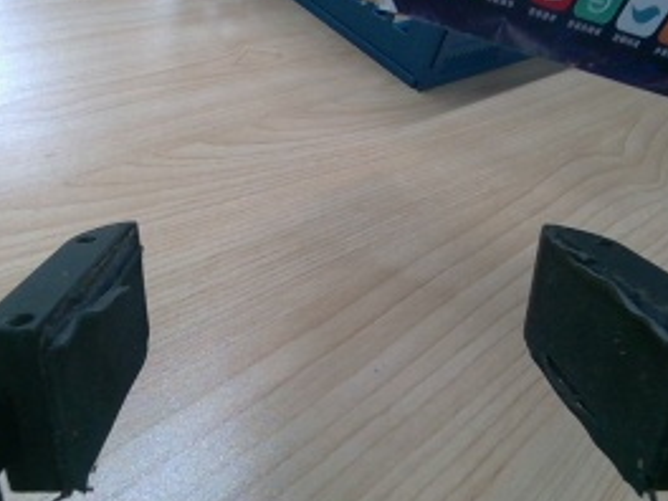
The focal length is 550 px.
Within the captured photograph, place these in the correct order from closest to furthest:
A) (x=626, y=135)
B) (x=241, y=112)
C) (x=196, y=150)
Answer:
(x=196, y=150)
(x=241, y=112)
(x=626, y=135)

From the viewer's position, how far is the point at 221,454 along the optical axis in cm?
15.4

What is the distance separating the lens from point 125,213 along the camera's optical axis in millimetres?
206

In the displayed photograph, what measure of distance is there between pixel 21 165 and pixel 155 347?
0.099m

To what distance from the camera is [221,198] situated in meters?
0.225

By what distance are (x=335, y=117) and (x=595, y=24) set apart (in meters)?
0.139

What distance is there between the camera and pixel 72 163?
0.217m

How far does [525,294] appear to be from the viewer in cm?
23.2

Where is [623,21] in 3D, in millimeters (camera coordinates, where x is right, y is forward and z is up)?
(87, 170, 69)

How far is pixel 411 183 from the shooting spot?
0.264 meters

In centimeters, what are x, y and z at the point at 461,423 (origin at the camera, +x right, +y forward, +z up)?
(4.2, 18.1, -5.7)

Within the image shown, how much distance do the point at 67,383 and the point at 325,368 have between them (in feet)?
0.389

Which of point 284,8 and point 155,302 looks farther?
point 284,8

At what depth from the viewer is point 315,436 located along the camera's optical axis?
165mm

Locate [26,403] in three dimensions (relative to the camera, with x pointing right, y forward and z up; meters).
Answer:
(-0.040, 0.068, -0.020)

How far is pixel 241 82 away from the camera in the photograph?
287 mm

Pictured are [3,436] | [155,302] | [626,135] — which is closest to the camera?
[3,436]

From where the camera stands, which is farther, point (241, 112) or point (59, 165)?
point (241, 112)

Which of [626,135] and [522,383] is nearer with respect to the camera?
[522,383]

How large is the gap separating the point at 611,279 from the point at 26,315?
0.275ft

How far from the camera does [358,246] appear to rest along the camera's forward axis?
226mm

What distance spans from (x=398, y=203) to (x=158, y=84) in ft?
0.431

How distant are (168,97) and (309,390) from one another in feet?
0.538
